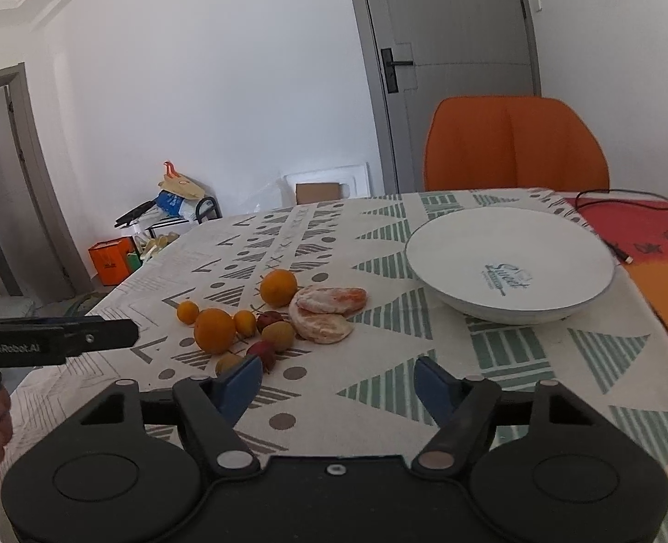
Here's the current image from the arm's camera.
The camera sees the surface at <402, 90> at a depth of 1.49 m.
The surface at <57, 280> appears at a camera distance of 2.20 m.
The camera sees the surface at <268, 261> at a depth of 0.42 m.
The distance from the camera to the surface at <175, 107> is 1.71 m.
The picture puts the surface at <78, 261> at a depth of 2.20 m.
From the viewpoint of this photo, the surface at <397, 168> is 1.70 m away.
